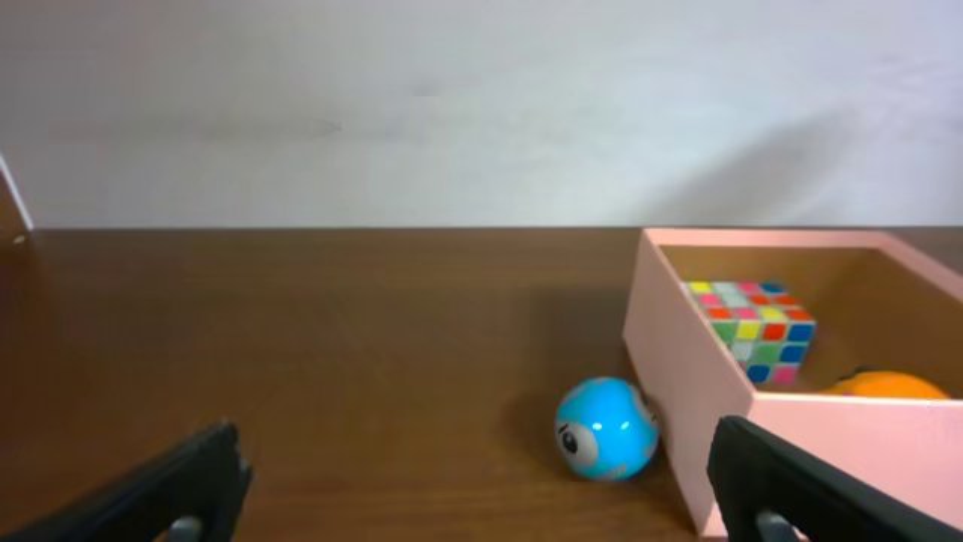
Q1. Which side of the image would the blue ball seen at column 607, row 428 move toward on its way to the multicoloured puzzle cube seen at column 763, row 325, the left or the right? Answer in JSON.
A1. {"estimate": "right"}

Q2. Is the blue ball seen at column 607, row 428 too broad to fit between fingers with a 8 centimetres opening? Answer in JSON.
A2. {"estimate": false}

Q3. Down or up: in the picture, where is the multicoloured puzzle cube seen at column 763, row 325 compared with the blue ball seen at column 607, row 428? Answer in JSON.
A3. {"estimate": "up"}

